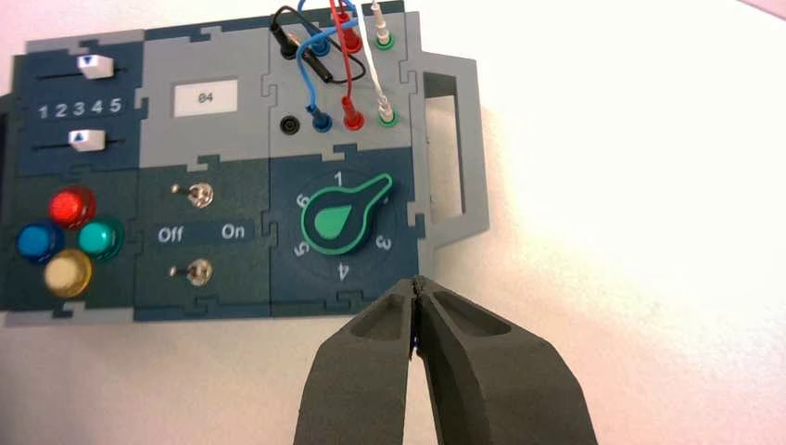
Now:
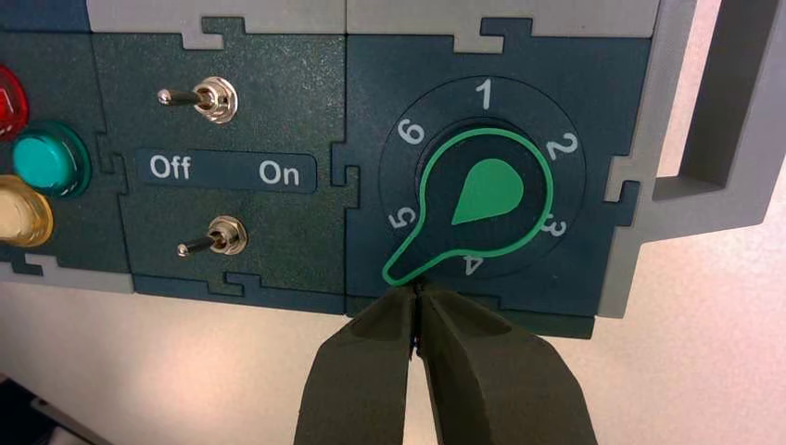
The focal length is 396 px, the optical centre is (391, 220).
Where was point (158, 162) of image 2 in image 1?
[164, 232]
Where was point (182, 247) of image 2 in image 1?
[172, 272]
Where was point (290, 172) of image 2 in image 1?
[239, 230]
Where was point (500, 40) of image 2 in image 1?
[343, 154]
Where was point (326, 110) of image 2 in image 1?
[259, 195]
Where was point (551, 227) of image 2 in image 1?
[383, 243]
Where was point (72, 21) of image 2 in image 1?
[131, 164]
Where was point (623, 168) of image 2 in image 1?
[413, 207]
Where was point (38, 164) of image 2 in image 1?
[92, 239]
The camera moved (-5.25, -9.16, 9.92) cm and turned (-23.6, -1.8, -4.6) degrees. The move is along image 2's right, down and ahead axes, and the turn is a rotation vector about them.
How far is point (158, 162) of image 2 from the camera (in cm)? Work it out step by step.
Same point in image 1: (164, 232)
Lens distortion: small
With the camera's turn undone = (164, 232) rotated by (23.6, 1.8, 4.6) degrees = (168, 43)
Disparity in y = 43 − 162 = -119 px
Pixels from centre = 43 − 220 = -177 px
Depth = (focal length × move down − pixels from centre × move ahead) ÷ disparity = (396 × (-9.16) − (-177) × 9.92) ÷ (-119) = (-3627.36 − (-1755.84)) ÷ (-119) = -1871.52 ÷ (-119) = 15.7 cm
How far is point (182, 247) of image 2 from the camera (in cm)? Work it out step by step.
Same point in image 1: (172, 272)
Lens distortion: small
With the camera's turn undone = (172, 272) rotated by (23.6, 1.8, 4.6) degrees = (183, 88)
Disparity in y = 88 − 247 = -159 px
Pixels from centre = 88 − 220 = -132 px
Depth = (focal length × move down − pixels from centre × move ahead) ÷ disparity = (396 × (-9.16) − (-132) × 9.92) ÷ (-159) = (-3627.36 − (-1309.44)) ÷ (-159) = -2317.92 ÷ (-159) = 14.6 cm
